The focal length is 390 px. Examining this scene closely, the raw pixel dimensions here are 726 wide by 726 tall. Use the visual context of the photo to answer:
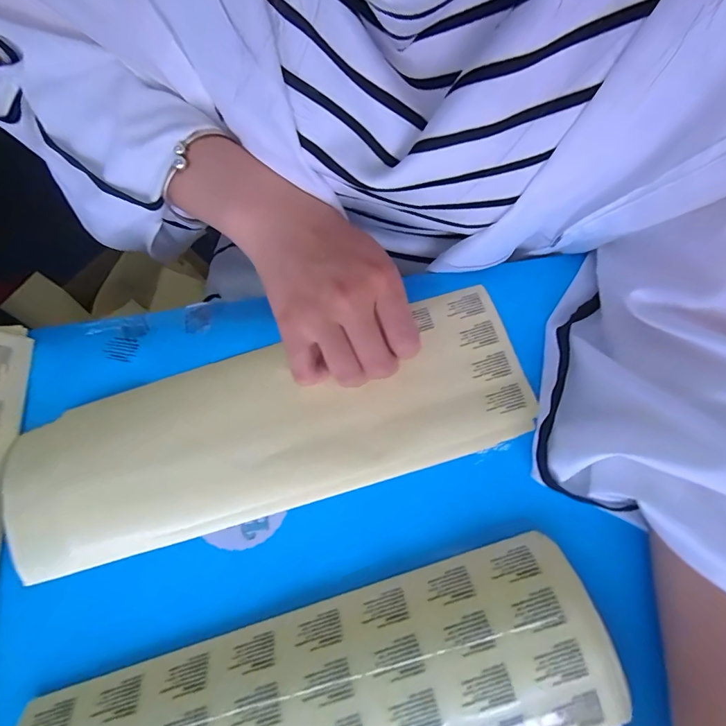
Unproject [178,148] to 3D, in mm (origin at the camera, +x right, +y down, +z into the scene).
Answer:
(-114, -132, 237)

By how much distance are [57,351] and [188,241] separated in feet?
0.550

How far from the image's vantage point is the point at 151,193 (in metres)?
0.249

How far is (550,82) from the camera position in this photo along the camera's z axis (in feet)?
0.541

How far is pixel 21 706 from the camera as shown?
0.704 ft

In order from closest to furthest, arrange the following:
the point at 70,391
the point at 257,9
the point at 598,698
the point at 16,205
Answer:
the point at 257,9, the point at 598,698, the point at 70,391, the point at 16,205

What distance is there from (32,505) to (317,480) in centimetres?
17.2

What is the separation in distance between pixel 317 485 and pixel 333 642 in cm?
8.2

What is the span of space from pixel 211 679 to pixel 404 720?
0.103 meters

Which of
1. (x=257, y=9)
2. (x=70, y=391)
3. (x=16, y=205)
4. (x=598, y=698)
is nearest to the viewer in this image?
(x=257, y=9)

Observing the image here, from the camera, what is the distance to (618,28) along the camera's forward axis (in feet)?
0.500

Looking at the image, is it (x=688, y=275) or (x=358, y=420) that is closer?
(x=688, y=275)

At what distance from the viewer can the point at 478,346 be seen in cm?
26.5

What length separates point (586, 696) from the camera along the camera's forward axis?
0.190 metres

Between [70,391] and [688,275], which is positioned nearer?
[688,275]

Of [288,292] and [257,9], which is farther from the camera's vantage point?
[288,292]

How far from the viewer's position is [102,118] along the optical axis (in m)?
0.236

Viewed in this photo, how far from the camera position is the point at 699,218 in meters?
0.187

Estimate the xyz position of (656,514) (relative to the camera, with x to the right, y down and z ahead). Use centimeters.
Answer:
(14.7, 7.6, 19.8)

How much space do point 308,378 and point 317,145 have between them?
5.00 inches

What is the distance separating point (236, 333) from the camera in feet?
0.893

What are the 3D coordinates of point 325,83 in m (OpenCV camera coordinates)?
(-0.018, -0.132, 0.182)

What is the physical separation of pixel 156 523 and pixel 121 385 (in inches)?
3.87
